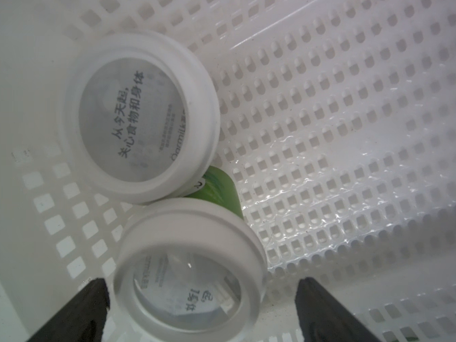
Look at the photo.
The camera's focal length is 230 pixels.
- Set the gripper width for the yogurt cup at (140, 118): how wide is it? Use mm. Digits only.
= 64
- Looking at this photo, what's the depth of the yogurt cup at (140, 118)? Use mm. Digits only.
= 94
